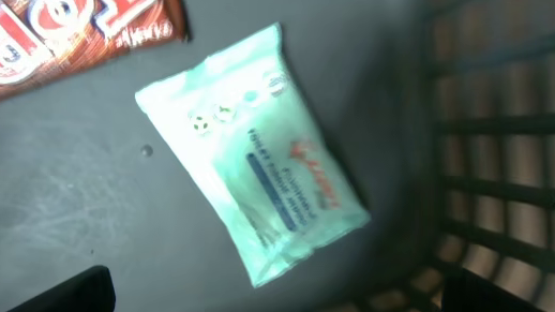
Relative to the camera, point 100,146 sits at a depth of 8 in.
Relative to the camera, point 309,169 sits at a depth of 8 in.
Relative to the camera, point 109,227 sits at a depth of 8 in.
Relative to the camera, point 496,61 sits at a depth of 7 in.
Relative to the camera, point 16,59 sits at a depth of 7 in.
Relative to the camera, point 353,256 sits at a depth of 9 in.
